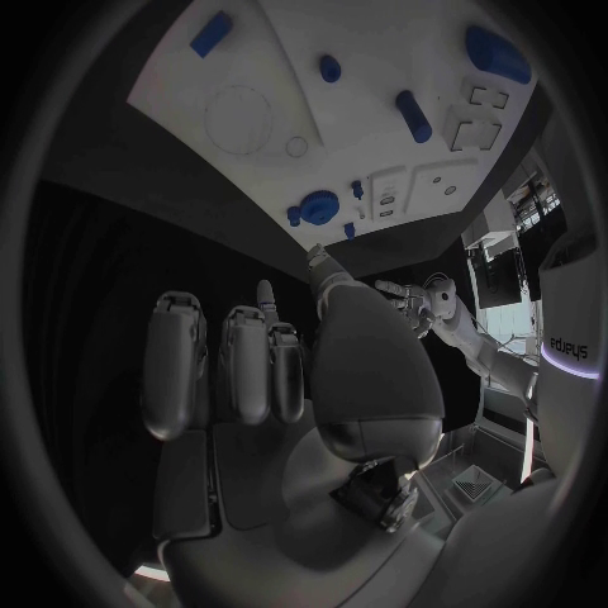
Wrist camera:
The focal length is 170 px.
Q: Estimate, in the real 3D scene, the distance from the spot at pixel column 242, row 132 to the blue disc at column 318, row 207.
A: The straight-line distance between the spot at pixel column 242, row 132 and the blue disc at column 318, row 207 is 135 mm.
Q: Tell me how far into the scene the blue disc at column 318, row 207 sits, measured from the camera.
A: From where the picture was taken, the blue disc at column 318, row 207 is about 231 mm away.
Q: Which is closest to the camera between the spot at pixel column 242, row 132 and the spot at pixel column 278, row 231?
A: Between the spot at pixel column 242, row 132 and the spot at pixel column 278, row 231, the lens is nearest to the spot at pixel column 242, row 132.
